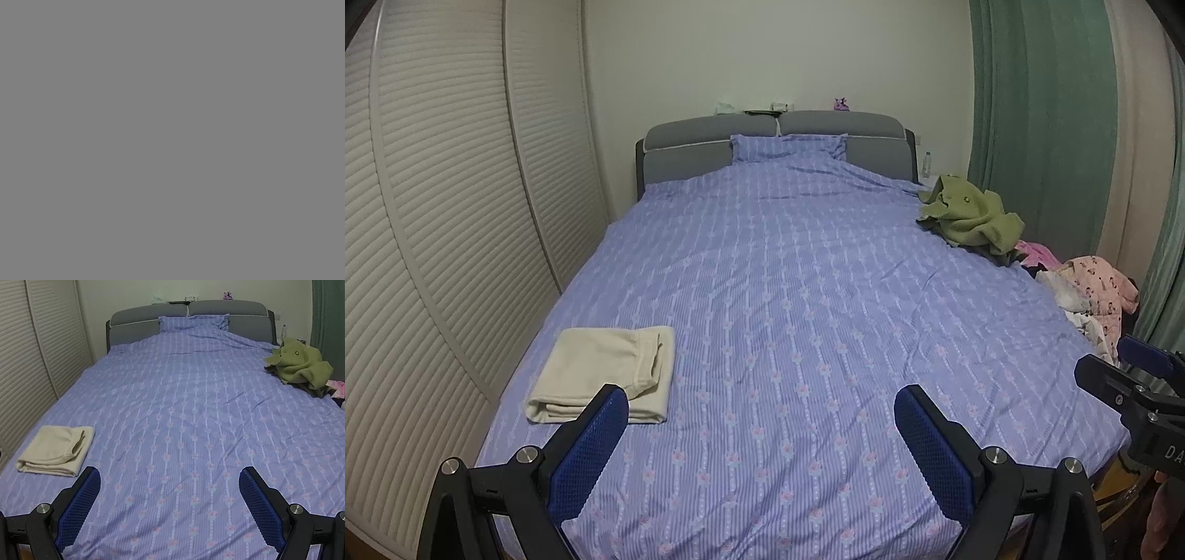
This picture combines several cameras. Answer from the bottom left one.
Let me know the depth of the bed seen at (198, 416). 80.8 cm
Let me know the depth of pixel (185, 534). 43.6 cm
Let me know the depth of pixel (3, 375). 108.4 cm
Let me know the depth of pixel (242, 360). 130.9 cm
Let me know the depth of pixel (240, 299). 188.3 cm
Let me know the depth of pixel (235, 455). 61.6 cm
